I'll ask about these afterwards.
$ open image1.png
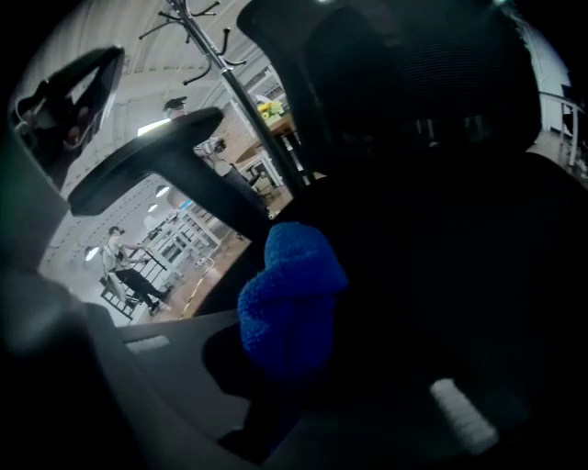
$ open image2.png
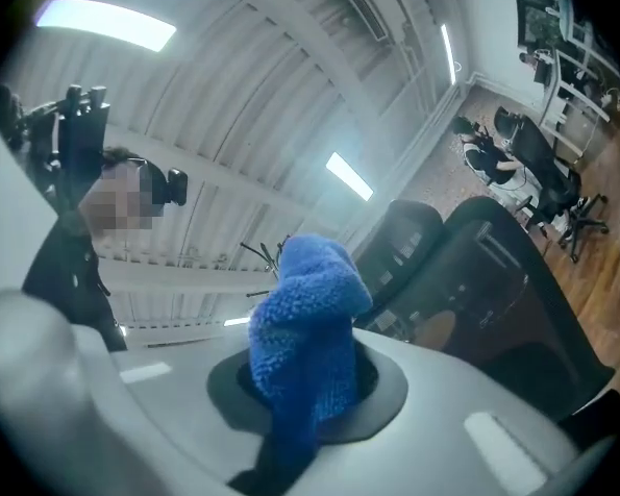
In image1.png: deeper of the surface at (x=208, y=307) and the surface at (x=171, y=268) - The surface at (x=171, y=268).
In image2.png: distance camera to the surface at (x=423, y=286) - 28.3 centimetres.
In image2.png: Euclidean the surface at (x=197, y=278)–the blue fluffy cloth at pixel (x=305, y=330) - 243.2 centimetres.
